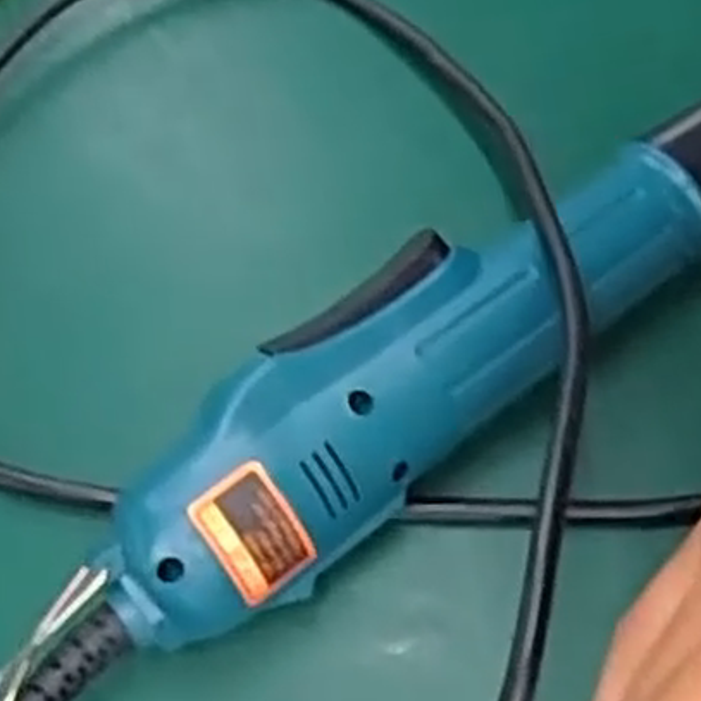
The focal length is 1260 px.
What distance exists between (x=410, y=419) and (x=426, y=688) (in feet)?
0.203

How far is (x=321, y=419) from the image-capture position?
270 millimetres

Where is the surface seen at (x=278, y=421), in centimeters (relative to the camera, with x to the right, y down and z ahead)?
(-1.5, 1.4, 26.8)

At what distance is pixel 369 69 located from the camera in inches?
14.33

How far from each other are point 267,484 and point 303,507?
0.036 ft

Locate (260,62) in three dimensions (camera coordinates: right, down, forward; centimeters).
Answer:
(-2.7, -8.5, 36.8)

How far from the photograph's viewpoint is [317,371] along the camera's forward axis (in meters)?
0.273

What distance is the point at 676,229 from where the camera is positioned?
0.968 ft

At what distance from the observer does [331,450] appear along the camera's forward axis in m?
0.269

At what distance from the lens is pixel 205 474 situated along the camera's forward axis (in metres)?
0.265

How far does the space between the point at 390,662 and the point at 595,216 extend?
4.39 inches

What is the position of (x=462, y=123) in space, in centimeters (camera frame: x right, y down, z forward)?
(3.2, -6.4, 35.3)

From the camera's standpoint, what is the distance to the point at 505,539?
297 mm

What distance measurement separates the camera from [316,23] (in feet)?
1.193

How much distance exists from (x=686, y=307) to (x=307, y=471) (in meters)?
0.120

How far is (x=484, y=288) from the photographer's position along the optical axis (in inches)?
11.16
